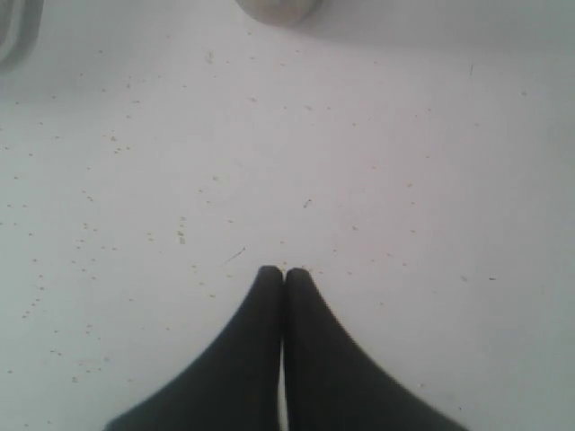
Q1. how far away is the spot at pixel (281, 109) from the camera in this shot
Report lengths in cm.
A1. About 34.7 cm

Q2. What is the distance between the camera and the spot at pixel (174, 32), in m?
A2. About 0.355 m

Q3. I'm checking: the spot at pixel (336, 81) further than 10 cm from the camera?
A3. Yes

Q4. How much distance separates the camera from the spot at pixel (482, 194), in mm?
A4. About 337 mm

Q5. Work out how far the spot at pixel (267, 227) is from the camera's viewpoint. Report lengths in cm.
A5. About 33.4 cm

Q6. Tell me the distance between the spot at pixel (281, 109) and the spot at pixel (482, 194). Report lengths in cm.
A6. About 16.6 cm

